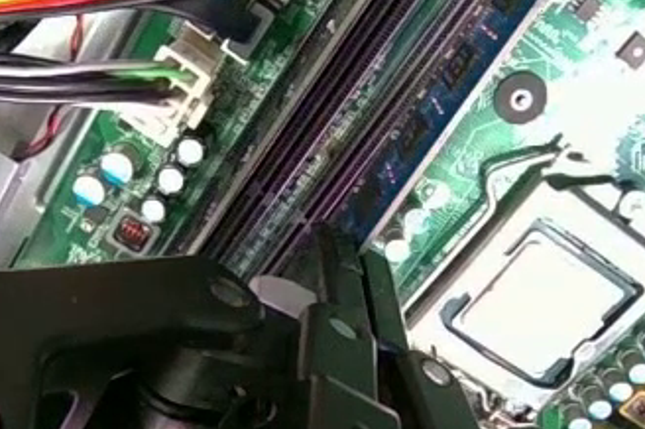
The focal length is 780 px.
Q1. Which side edge, left or right, would the square silver processor socket leave the frame through if it took the longest horizontal path out?
A1. Left.

Q2. Suppose a sheet of paper hides the photo's right half. Would most of the square silver processor socket be hidden?
A2. Yes.

